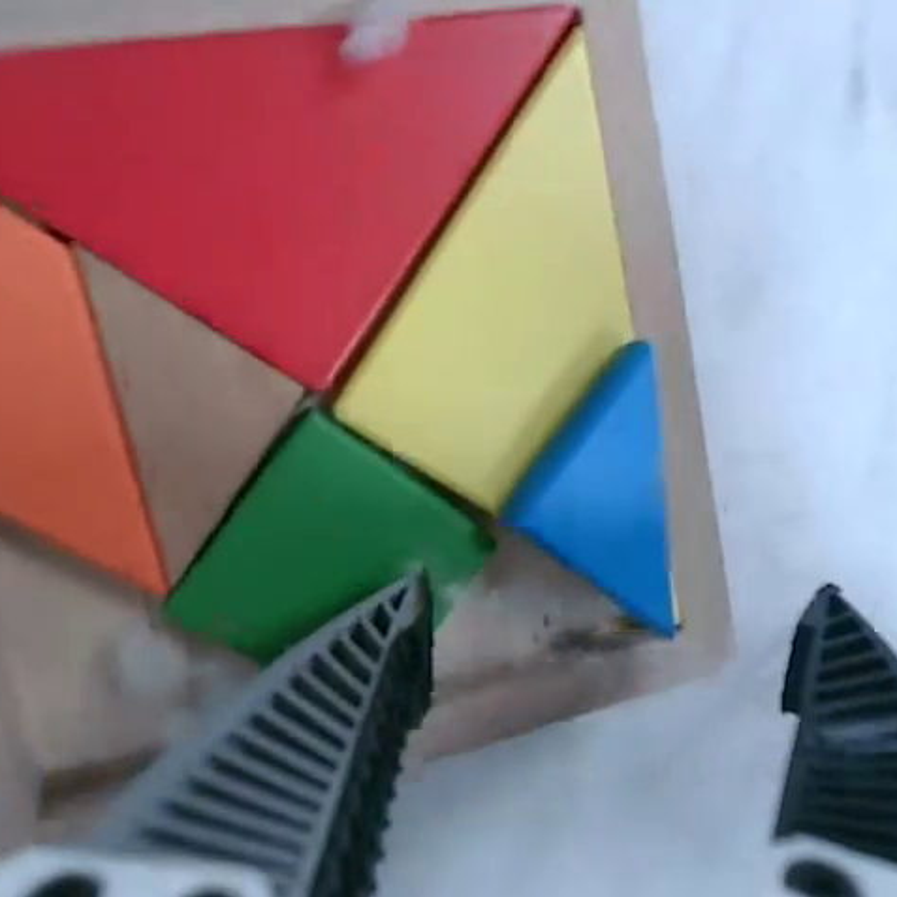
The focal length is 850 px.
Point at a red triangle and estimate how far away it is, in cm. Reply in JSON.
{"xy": [258, 170], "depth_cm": 11.7}
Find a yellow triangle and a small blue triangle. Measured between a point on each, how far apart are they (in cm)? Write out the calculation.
Yellow triangle: pixel (484, 358), depth ≈ 12.9 cm
Small blue triangle: pixel (606, 491), depth ≈ 13.1 cm
Gap across the image ≈ 2.8 cm
Depth gap = 13.1 − 12.9 = 0.2 cm
Straight-line distance = √(gap across the image² + depth gap²) = √(2.8² + 0.2²) = 2.8 cm
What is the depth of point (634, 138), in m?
0.132
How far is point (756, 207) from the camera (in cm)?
14.7
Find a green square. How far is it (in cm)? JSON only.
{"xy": [322, 544], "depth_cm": 12.6}
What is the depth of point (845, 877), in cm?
7.3
